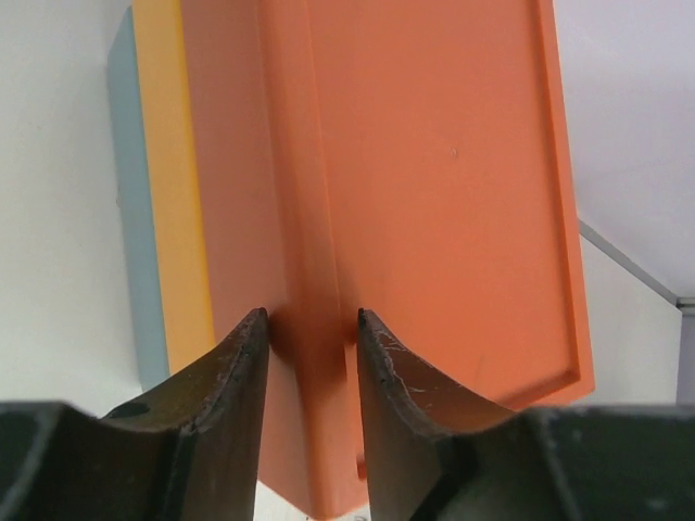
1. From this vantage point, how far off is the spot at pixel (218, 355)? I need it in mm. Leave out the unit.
100
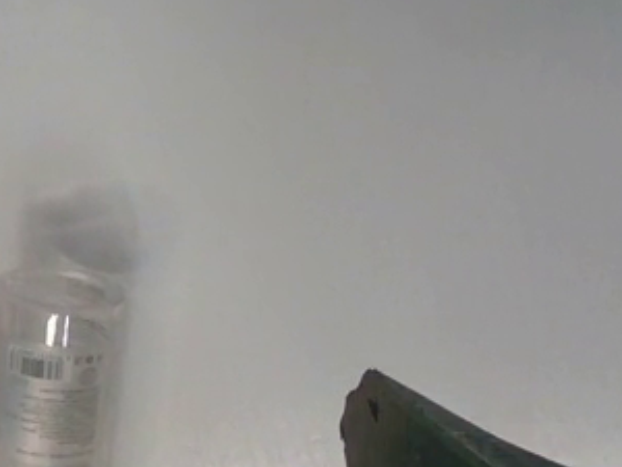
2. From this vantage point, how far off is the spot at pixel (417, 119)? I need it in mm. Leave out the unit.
241
